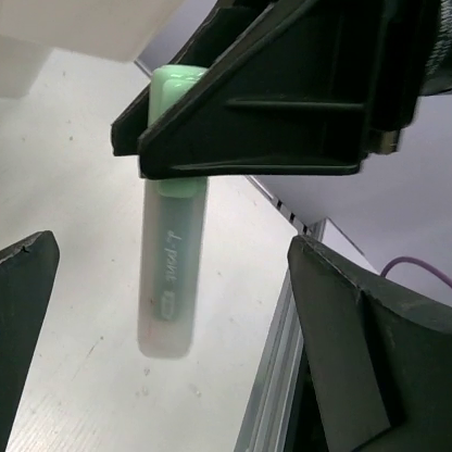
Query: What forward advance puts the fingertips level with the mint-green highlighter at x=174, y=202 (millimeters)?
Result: 8 millimeters ahead.
